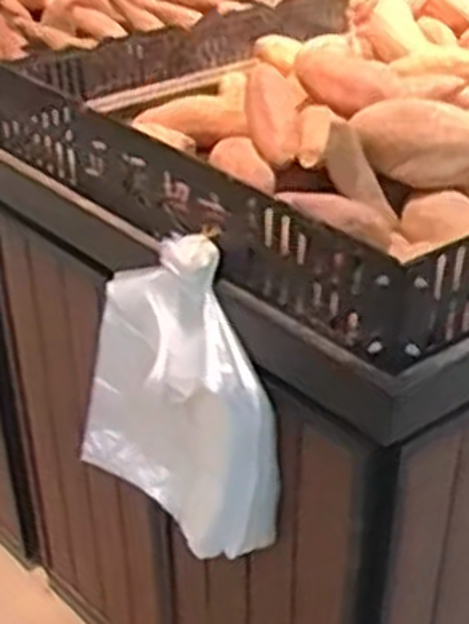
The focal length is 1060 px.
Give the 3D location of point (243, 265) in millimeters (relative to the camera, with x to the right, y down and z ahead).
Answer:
(10, -48, 1140)

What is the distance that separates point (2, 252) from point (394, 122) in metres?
0.724

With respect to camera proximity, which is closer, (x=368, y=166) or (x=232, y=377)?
(x=232, y=377)

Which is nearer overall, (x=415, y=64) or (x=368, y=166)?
(x=368, y=166)

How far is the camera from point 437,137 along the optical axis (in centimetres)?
119.8

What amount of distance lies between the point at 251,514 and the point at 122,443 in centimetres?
19.4

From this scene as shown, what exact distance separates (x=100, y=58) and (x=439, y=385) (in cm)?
89.0

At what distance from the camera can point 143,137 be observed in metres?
1.200

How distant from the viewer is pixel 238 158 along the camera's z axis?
1.227 meters

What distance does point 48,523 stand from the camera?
1881 mm

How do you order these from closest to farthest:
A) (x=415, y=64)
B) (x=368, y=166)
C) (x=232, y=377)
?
(x=232, y=377), (x=368, y=166), (x=415, y=64)

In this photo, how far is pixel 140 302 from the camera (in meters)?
1.230

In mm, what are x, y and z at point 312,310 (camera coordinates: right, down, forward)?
(80, -1, 1092)

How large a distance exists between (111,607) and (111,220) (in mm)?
768

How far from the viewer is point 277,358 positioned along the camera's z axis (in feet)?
3.585

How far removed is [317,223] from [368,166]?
0.208 m

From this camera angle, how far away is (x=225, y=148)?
124.3 centimetres

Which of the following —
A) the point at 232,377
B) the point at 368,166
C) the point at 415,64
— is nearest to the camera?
the point at 232,377

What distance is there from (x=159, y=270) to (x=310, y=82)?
35.5 centimetres

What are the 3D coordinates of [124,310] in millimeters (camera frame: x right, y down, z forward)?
(-128, 0, 1256)

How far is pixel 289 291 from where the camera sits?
3.629 ft

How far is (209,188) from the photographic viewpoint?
1144 mm
